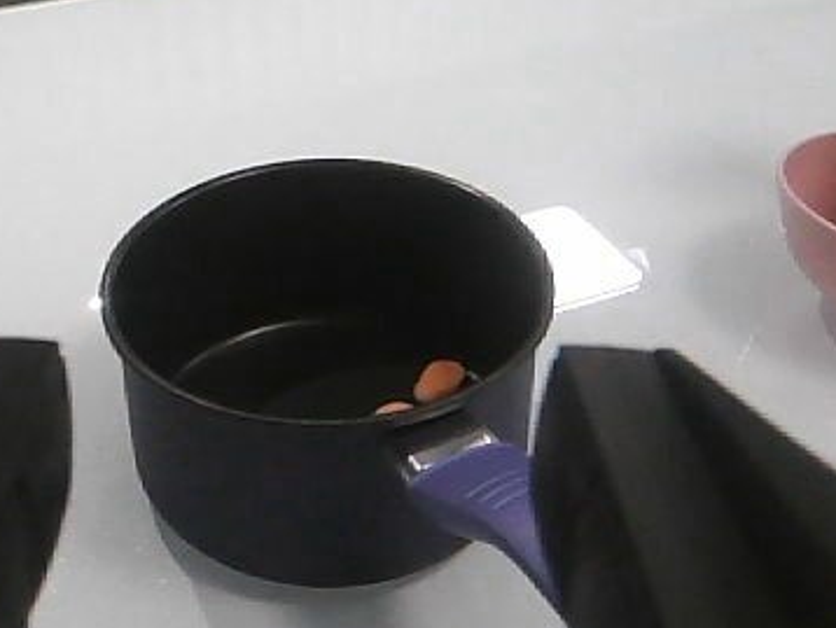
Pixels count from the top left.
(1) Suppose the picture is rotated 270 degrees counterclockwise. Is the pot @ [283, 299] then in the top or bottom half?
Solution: Top.
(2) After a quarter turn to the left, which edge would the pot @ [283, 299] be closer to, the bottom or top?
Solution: Bottom.
